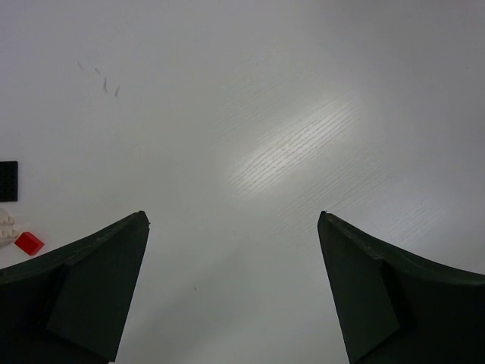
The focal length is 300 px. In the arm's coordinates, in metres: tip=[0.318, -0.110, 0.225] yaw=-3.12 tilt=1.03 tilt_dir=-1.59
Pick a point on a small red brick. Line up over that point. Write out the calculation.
Small red brick: pixel (27, 242)
Where the gripper would land: (229, 225)
Error right in the image ≈ -0.231 m
Error up in the image ≈ -0.017 m
Image right, in the arm's axes = (cos(yaw), sin(yaw)) = (cos(-3.12), sin(-3.12)) = (-1.000, -0.022)
Image up, in the arm's axes = (-sin(yaw), cos(yaw)) = (0.022, -1.000)
Move = error right · image right + error up · image up = -0.231 · (-1.000, -0.022) + (-0.017) · (0.022, -1.000) = (0.231, 0.022) m
Target = tip + move = (0.318, -0.110) + (0.231, 0.022) = (0.549, -0.088) m
Distance to move = √(0.231² + 0.022²) = 0.232 m
Lined up already (within 0.02 m)? 0.232 ≥ 0.02, so no
